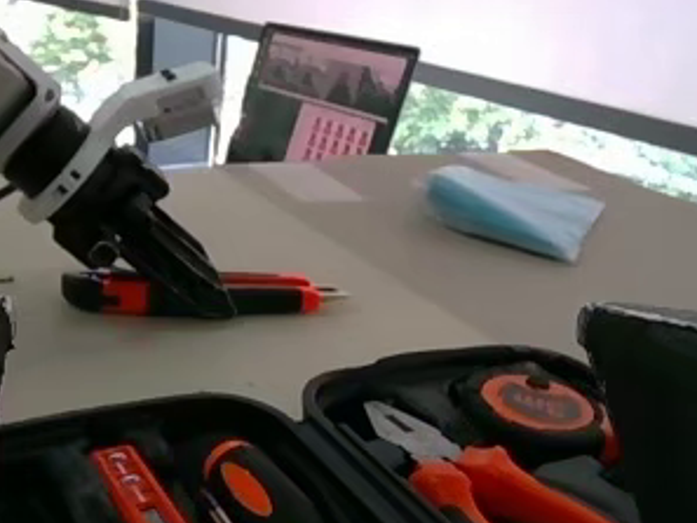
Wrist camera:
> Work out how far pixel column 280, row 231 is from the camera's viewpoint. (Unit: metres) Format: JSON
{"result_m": 0.648}
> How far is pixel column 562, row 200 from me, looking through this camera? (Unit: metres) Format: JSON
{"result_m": 0.774}
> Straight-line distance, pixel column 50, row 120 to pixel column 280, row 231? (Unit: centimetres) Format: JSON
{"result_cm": 24.1}
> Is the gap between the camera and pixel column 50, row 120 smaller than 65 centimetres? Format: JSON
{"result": true}
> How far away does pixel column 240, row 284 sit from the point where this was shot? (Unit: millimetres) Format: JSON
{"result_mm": 502}
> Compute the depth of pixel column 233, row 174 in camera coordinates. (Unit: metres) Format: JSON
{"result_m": 0.768}
